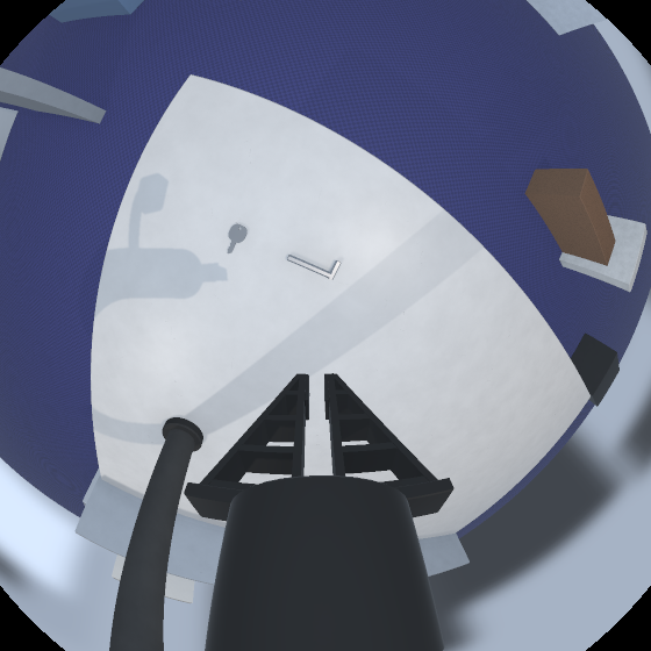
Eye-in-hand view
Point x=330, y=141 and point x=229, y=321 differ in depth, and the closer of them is point x=330, y=141.
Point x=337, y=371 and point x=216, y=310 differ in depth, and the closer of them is point x=216, y=310.
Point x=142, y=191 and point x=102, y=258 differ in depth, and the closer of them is point x=142, y=191.
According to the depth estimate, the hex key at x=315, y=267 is 0.363 m from the camera.
